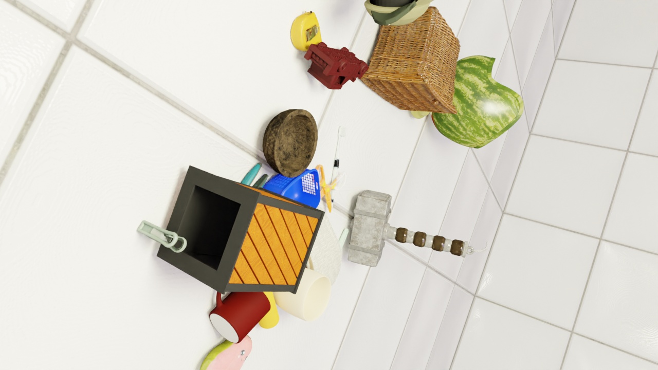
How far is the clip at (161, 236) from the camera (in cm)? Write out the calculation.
Endpoints: (140, 223), (185, 248)
True span ≈ 7.2 cm
Apparent span = √((185 − 140)² + (248 − 223)²) = 51 px
Focal length ≈ 470 px
Distance from the camera = focal length × true span / apparent span = 470 × 7.2 / 51 = 66.4 cm
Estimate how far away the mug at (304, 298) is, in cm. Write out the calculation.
Endpoints: (273, 292), (317, 318)
True span ≈ 10.5 cm
Apparent span = √((317 − 273)² + (318 − 292)²) = 51 px
Distance from the camera = focal length × true span / apparent span = 470 × 10.5 / 51 = 96.8 cm
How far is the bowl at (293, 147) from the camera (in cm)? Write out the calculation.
Endpoints: (291, 109), (290, 177)
True span ≈ 12.2 cm
Apparent span = √((291 − 290)² + (177 − 109)²) = 68 px
Distance from the camera = focal length × true span / apparent span = 470 × 12.2 / 68 = 84.3 cm
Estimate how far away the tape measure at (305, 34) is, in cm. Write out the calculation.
Endpoints: (305, 12), (305, 51)
True span ≈ 6.9 cm
Apparent span = 51 − 12 = 39 px
Distance from the camera = focal length × true span / apparent span = 470 × 6.9 / 39 = 83.2 cm
